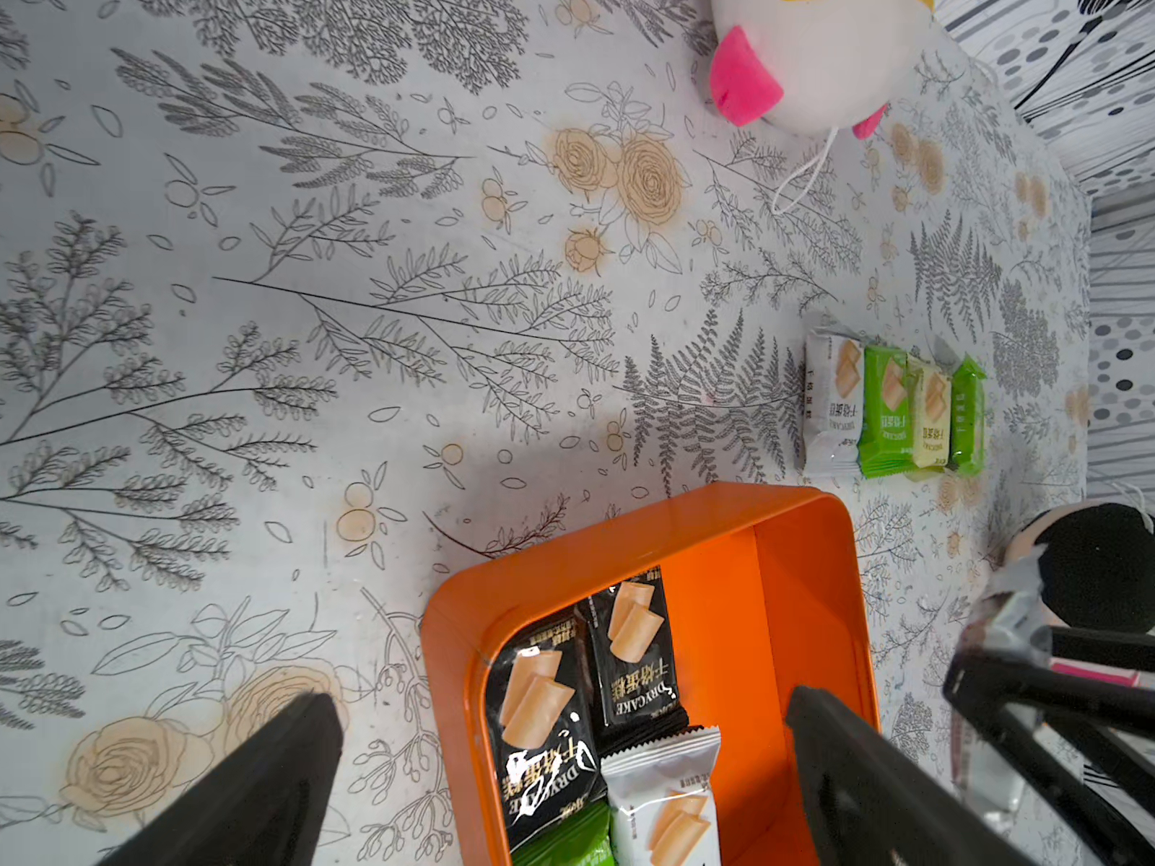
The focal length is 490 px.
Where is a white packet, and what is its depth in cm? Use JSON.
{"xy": [657, 773], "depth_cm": 19.6}
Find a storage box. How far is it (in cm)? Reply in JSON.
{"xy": [754, 554], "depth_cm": 27.1}
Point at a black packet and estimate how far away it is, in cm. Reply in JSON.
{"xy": [547, 780], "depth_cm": 17.2}
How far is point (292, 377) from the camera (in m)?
0.17
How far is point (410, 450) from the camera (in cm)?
18.5
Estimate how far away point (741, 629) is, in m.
0.26
